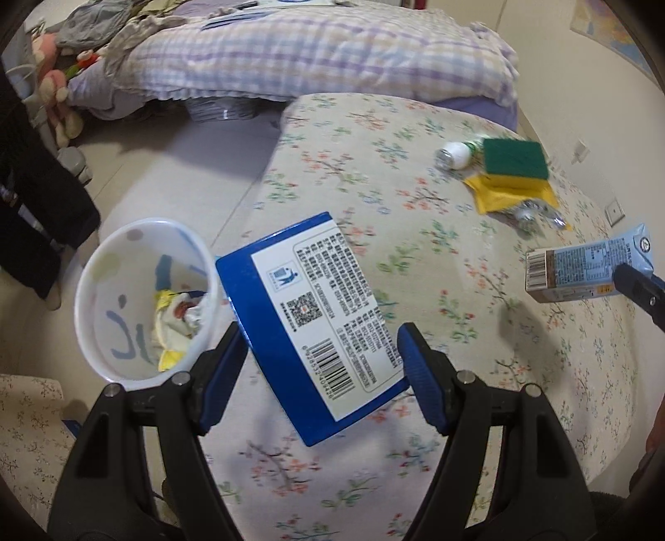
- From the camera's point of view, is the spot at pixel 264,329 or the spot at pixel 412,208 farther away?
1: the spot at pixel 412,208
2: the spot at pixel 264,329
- 1
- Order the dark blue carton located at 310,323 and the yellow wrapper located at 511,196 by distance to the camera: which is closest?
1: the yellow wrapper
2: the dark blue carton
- 2
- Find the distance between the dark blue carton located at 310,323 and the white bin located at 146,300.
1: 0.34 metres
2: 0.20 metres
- 1
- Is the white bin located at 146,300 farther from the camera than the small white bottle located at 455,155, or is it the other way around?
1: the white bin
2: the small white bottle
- 1
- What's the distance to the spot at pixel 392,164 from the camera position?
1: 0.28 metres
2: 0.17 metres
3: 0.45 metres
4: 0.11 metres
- 1
